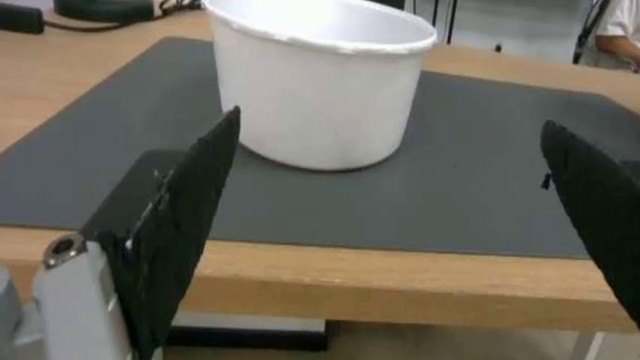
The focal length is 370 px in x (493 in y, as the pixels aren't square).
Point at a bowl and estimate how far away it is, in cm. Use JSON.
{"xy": [315, 77], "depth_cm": 28.8}
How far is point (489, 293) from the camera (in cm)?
26.8
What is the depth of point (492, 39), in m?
3.08
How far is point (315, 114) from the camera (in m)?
0.30
